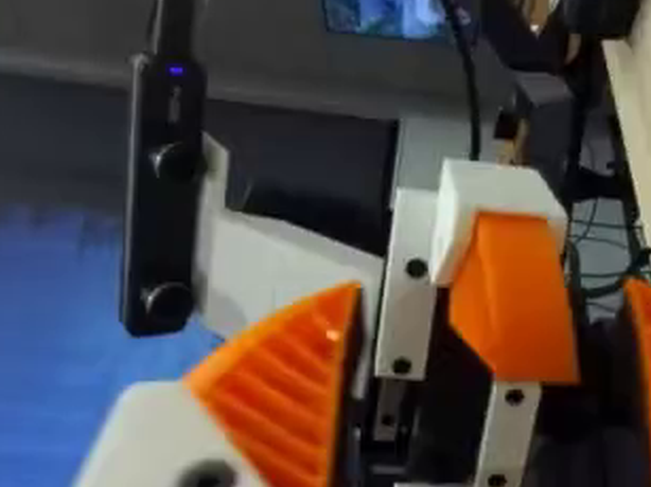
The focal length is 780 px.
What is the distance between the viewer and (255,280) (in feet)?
1.130

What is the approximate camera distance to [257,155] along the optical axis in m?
2.812

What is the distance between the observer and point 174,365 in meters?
2.382

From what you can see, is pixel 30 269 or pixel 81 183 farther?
pixel 81 183

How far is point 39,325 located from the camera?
2.476 metres

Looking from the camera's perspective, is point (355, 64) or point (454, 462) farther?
point (355, 64)

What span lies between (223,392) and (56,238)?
2.686 meters

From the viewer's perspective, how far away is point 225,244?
35.3 cm

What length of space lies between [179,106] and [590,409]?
0.847 feet

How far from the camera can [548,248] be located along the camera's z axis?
0.674ft

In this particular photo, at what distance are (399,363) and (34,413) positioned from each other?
2178 mm

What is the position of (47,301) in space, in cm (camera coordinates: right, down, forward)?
(-81.8, 17.9, 253.2)

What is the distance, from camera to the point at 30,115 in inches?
122.08

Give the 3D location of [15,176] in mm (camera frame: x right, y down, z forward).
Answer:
(-1029, -224, 2891)

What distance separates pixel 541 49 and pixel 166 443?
0.975 meters

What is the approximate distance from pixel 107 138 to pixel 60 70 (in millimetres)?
394

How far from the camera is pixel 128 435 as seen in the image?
0.447 feet

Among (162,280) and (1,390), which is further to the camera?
(1,390)

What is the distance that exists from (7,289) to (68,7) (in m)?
1.116

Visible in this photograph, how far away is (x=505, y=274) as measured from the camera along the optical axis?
20.0cm

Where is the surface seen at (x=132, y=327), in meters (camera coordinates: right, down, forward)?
(-0.084, 0.038, 0.369)

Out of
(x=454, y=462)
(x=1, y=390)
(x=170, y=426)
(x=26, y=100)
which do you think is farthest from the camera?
(x=26, y=100)

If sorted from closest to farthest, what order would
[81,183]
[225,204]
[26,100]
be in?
1. [225,204]
2. [81,183]
3. [26,100]
